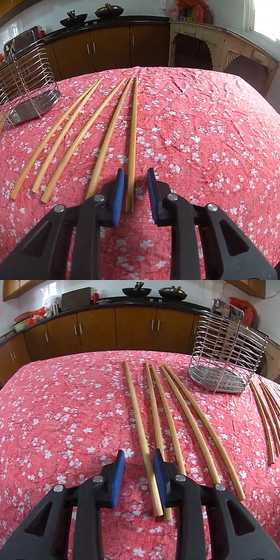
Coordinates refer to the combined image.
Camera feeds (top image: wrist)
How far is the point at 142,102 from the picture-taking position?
209 millimetres

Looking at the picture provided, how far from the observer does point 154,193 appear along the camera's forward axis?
85 millimetres

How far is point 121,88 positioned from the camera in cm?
23.9

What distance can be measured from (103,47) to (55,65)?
1.707 feet

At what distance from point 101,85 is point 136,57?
1.175 metres

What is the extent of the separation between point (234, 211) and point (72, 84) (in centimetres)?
36.5

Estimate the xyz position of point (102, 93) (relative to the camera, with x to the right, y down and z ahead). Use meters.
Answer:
(-0.068, -0.085, 0.228)

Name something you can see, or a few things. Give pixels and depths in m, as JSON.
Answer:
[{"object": "pale carved cupboard", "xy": [211, 47], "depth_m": 0.550}]

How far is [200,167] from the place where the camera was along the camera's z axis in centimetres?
13.5

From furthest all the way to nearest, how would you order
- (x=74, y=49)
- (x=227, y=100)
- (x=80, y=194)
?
(x=74, y=49), (x=227, y=100), (x=80, y=194)

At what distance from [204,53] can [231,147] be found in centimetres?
150.2

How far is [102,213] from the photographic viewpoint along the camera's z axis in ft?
0.222

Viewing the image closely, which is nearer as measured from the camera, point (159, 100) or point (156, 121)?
point (156, 121)

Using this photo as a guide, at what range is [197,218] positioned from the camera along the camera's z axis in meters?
0.065

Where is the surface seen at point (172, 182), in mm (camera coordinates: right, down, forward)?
(32, 42, 125)

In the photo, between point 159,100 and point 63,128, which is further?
point 159,100

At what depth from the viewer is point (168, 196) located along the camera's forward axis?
0.079 metres

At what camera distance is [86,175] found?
12.8 cm
